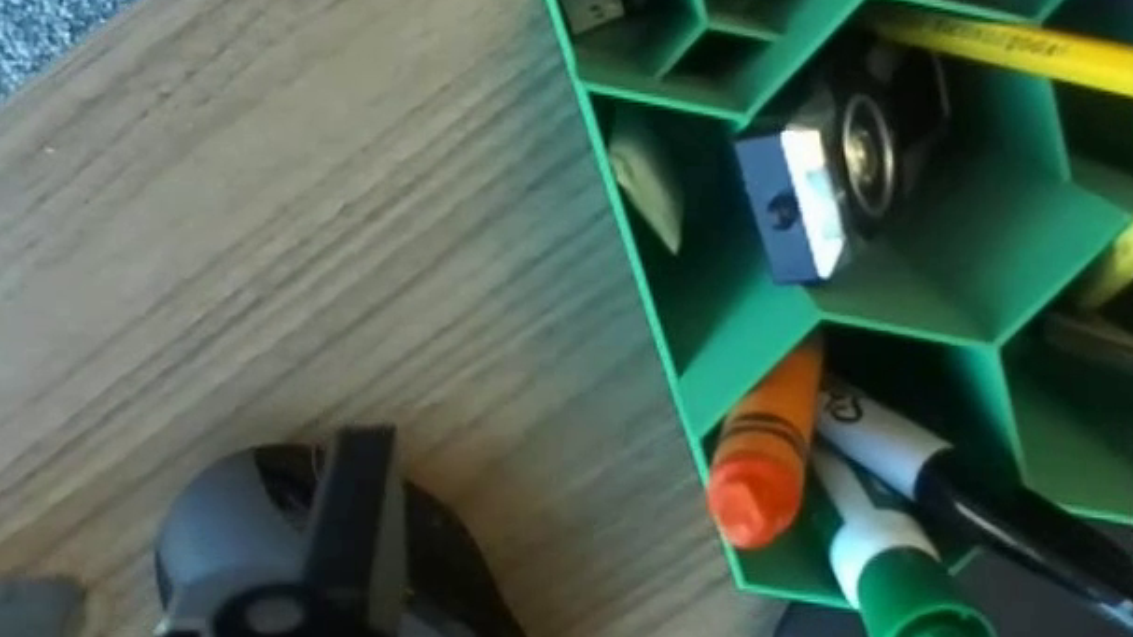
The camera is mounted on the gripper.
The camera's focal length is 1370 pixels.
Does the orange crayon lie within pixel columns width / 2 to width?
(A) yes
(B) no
A
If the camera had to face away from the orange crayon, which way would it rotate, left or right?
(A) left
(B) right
A
